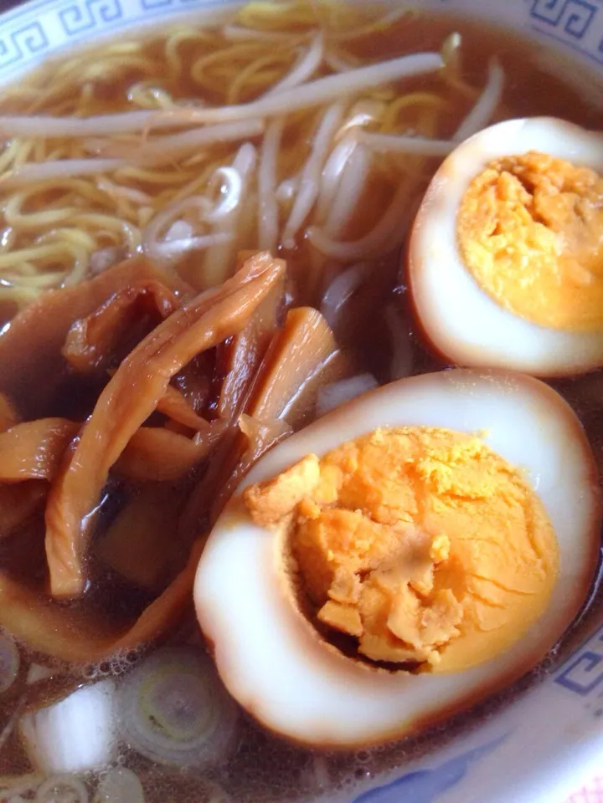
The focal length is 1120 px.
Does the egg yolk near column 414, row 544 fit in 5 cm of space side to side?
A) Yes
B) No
A) Yes
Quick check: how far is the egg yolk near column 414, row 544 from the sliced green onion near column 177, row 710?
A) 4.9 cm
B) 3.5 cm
B) 3.5 cm
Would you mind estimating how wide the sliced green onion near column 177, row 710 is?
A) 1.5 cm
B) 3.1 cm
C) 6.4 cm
A) 1.5 cm
